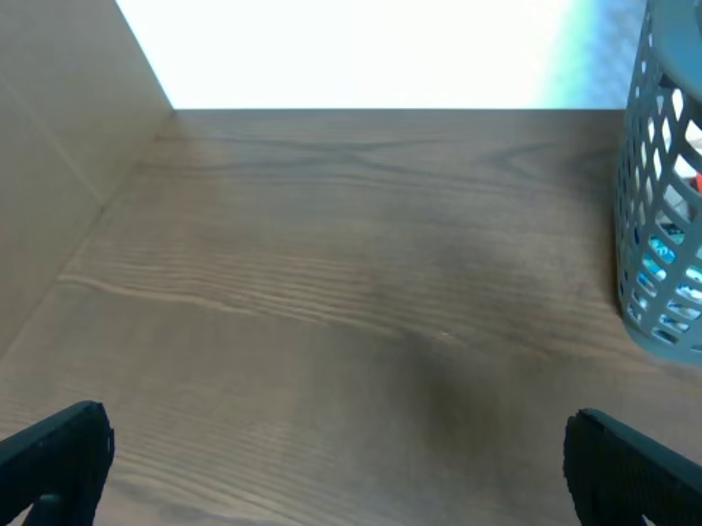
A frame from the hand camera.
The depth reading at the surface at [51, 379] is 50.9 cm.
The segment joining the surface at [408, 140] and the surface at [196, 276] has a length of 32.4 cm.
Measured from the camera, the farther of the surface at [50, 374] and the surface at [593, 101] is the surface at [593, 101].
